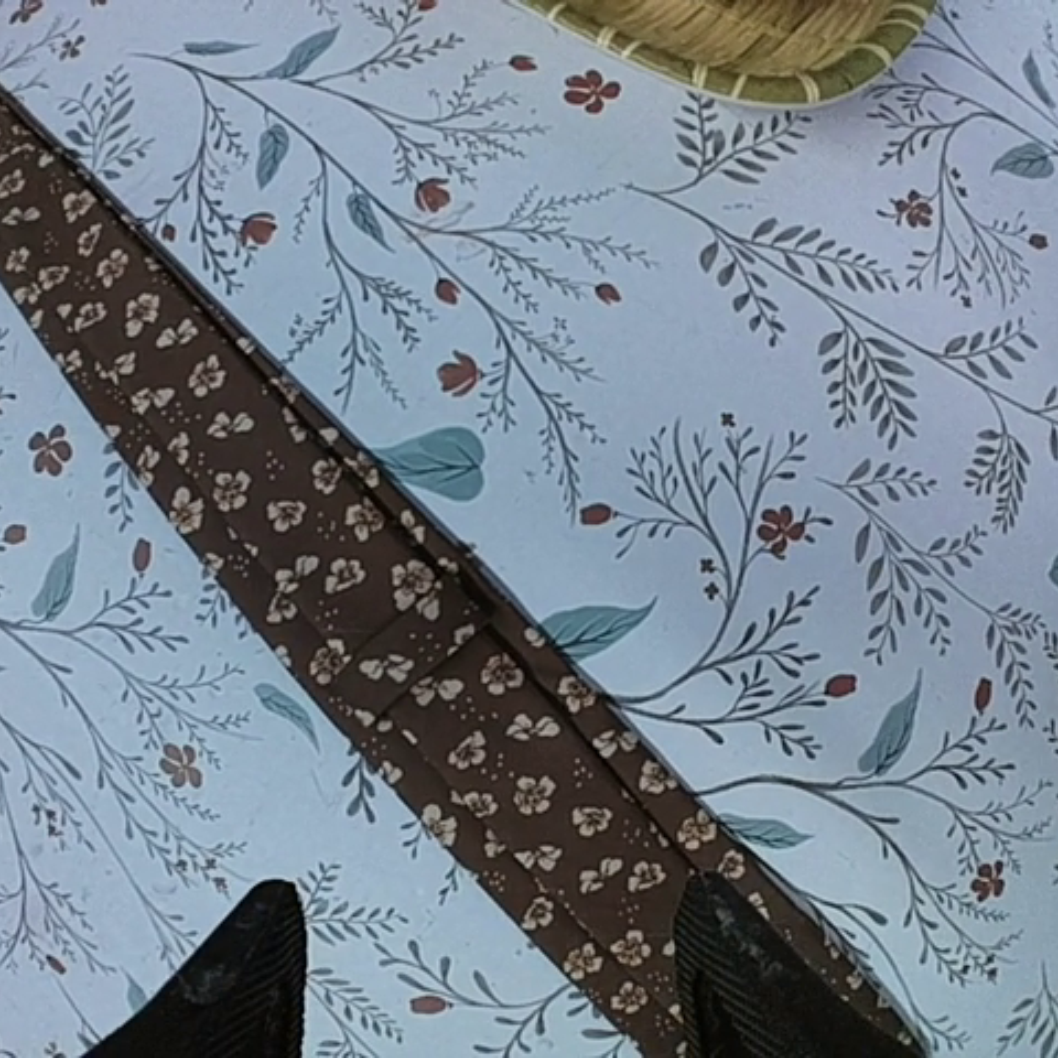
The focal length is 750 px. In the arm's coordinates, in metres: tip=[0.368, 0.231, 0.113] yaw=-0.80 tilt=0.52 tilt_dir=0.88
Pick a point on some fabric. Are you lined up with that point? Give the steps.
Fabric: at (505, 750)
Where the gripper would land: (512, 751)
Offset right in the image ≈ -0.002 m
Offset up in the image ≈ -0.001 m
Image right, in the arm's axes = (cos(yaw), sin(yaw)) = (cos(-0.80), sin(-0.80)) = (0.697, -0.717)
Image up, in the arm's axes = (-sin(yaw), cos(yaw)) = (0.717, 0.697)
Move = offset right · image right + offset up · image up = -0.002 · (0.697, -0.717) + (-0.001) · (0.717, 0.697) = (-0.002, 0.001) m
Goal = tip + move = (0.368, 0.231) + (-0.002, 0.001) = (0.366, 0.232) m
Length of the move = √((-0.002)² + 0.001²) = 0.002 m
Lined up (within 0.02 m)? 0.002 < 0.02, so yes
